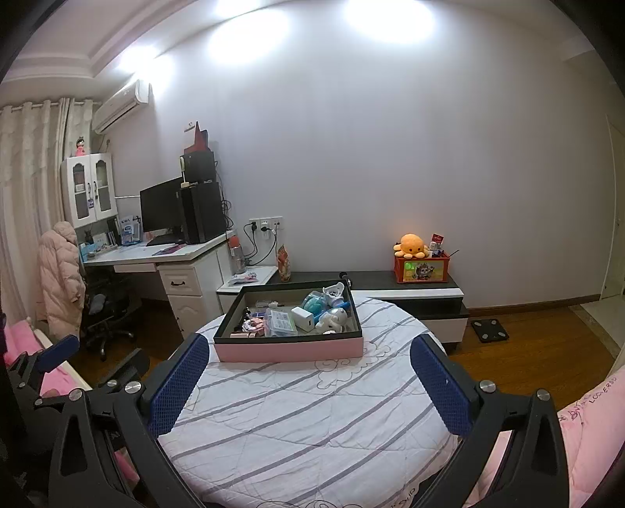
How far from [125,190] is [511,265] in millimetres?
3441

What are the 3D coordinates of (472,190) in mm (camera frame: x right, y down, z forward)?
(1081, -509, 1248)

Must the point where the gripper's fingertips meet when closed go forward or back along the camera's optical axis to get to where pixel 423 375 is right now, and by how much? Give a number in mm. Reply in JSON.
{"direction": "back", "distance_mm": 35}

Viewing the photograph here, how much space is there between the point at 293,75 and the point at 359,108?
50.2 centimetres

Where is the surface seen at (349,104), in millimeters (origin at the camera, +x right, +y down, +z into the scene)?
(261, -1020, 1232)

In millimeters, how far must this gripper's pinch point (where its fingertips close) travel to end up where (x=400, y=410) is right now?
270

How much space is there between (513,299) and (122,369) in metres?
2.205

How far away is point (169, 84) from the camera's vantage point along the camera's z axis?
1345mm

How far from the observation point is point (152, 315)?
6.658ft

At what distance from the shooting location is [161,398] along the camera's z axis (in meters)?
0.066

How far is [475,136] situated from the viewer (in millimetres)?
1109

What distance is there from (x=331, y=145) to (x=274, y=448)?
1.499 meters

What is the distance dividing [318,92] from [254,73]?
501 millimetres

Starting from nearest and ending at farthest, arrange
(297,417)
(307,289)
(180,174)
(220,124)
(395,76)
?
(297,417) → (307,289) → (395,76) → (220,124) → (180,174)

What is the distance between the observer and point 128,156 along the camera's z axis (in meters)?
1.655

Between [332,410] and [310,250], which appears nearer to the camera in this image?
[332,410]

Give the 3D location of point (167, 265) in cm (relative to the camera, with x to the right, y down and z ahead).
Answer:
(-82.4, -1.9, 125.2)

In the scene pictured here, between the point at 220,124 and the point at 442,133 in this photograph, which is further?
the point at 220,124

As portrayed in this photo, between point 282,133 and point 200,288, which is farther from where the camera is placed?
point 282,133

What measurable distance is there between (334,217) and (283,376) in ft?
4.118

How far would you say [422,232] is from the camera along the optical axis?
4.684ft

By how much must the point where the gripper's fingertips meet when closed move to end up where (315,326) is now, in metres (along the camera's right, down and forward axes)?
(0.015, 0.092, 0.390)

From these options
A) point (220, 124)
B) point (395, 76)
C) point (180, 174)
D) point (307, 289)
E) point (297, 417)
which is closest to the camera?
point (297, 417)

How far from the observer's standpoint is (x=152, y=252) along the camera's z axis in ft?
4.566

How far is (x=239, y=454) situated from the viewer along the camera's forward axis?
0.242 m

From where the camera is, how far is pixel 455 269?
4.760 ft

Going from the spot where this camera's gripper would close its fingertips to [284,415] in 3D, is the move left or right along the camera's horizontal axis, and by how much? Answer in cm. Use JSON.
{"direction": "left", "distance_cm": 3.5}
